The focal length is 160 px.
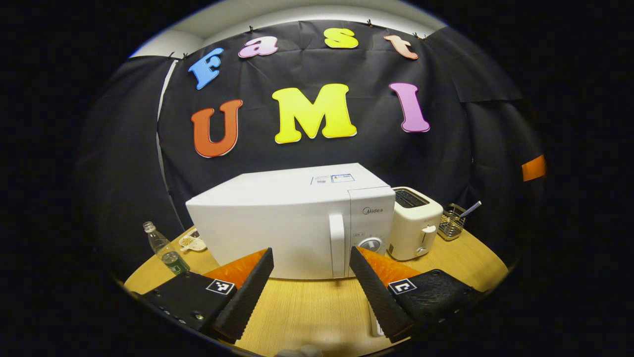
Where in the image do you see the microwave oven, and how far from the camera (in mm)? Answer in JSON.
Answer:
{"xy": [292, 223], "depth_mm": 237}

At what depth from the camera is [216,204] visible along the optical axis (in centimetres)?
23.8

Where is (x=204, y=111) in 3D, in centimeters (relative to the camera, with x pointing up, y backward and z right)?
(39.4, -57.6, -55.2)

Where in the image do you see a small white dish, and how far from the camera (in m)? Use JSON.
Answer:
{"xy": [192, 242], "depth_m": 0.405}

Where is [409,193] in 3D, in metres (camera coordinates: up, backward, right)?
(-0.041, -0.395, 0.274)

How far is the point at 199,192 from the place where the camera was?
25.81 inches

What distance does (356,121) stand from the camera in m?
0.626

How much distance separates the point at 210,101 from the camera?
572 millimetres

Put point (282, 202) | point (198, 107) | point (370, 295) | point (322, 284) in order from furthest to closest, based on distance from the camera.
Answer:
point (198, 107) → point (322, 284) → point (282, 202) → point (370, 295)

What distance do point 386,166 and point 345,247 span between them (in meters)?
0.520

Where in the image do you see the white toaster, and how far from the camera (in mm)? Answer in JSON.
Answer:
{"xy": [413, 223], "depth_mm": 268}

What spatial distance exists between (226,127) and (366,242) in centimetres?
73.4

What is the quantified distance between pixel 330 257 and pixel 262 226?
13.7 cm

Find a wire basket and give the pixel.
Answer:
(448, 225)

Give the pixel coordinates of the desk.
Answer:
(312,308)

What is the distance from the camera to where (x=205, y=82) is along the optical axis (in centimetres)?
53.7

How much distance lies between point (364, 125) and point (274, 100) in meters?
0.417

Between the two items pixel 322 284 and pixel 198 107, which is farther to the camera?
pixel 198 107

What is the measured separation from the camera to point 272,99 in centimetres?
60.5

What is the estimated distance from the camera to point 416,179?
64.7 cm

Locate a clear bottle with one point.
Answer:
(163, 249)

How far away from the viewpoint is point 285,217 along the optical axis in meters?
0.235

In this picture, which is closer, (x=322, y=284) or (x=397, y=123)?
(x=322, y=284)
